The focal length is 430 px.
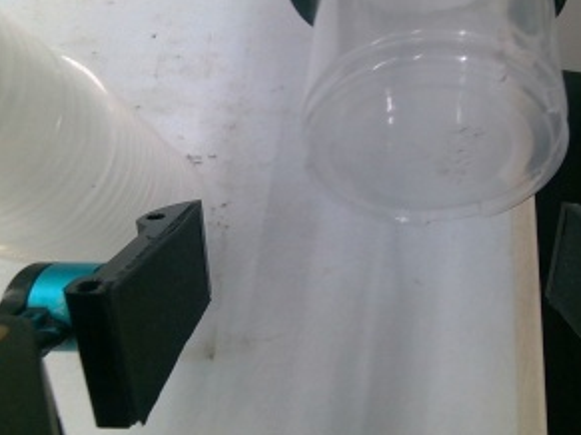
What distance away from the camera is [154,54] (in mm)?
257

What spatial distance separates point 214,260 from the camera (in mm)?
219

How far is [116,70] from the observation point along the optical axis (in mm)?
257

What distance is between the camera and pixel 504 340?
7.39 inches

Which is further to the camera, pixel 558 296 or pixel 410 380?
pixel 410 380

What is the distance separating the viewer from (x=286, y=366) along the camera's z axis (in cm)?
20.0

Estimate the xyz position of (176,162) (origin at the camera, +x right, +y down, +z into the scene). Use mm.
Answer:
(-51, -25, 203)

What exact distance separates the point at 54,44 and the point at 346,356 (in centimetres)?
24.1

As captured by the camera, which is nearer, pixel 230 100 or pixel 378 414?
pixel 378 414

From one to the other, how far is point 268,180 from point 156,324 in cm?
14.8

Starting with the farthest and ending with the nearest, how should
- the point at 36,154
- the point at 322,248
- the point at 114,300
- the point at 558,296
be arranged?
the point at 322,248
the point at 36,154
the point at 558,296
the point at 114,300

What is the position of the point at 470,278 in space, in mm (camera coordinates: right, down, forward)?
(86, 29, 198)

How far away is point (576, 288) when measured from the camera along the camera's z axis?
3.48 inches

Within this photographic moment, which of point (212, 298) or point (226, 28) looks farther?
point (226, 28)

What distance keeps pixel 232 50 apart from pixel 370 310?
0.163 meters

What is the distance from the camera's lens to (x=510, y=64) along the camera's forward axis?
8.0cm

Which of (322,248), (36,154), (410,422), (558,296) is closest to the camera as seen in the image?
(558,296)

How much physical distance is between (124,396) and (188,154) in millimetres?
177

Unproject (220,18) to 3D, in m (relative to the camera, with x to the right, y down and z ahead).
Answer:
(-0.040, -0.116, 0.258)

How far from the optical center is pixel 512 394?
181 millimetres

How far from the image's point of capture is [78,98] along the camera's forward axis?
134 mm

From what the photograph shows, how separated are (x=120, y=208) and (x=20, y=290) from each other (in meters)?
0.071

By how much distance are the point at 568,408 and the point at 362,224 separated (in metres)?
0.214
